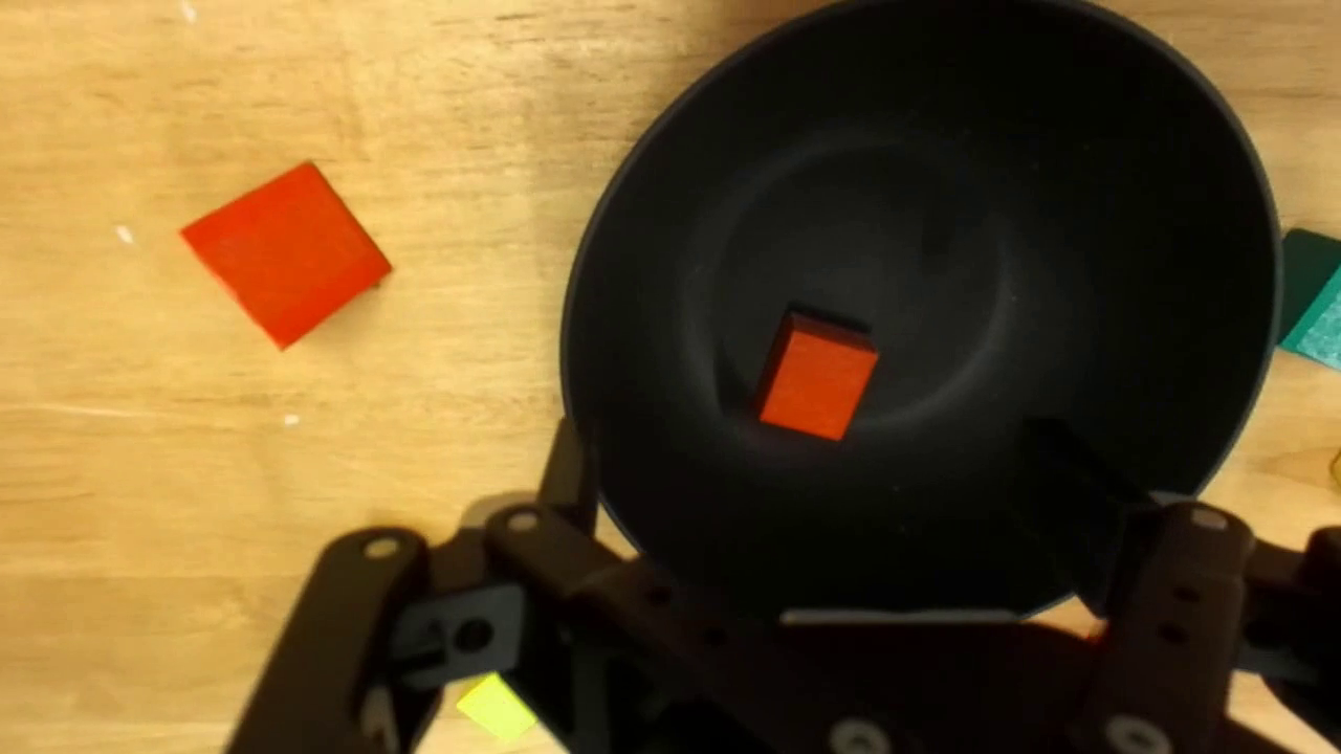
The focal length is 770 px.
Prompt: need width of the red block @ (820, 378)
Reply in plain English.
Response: 0.032 metres or so.

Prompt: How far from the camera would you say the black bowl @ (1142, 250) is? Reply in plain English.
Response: Looks like 0.211 metres.

